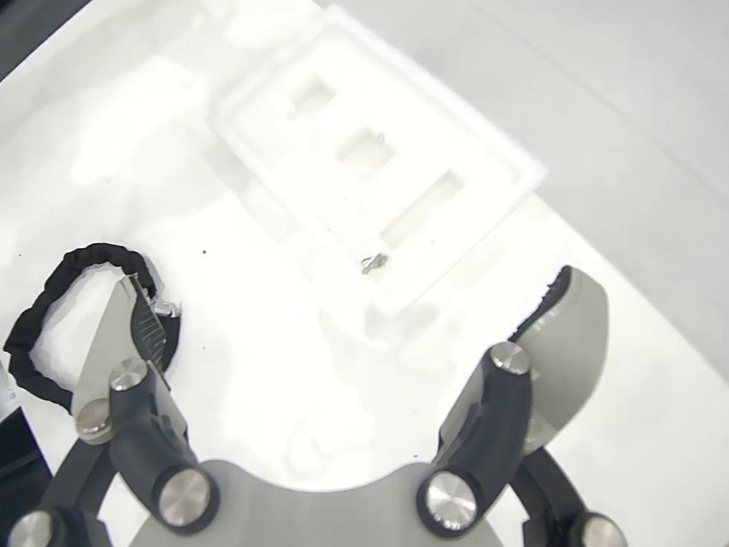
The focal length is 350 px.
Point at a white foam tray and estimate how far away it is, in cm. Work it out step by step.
Position in the image: (375, 155)
Edges: (298, 218), (442, 85)
Size in the image = √((442 − 298)² + (218 − 85)²) = 196 px
Real size ≈ 20.8 cm
Depth = focal length × real size / size in the image = 350 × 20.8 / 196 = 37.1 cm
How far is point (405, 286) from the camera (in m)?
0.324
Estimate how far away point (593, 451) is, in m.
0.301
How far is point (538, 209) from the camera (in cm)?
35.0
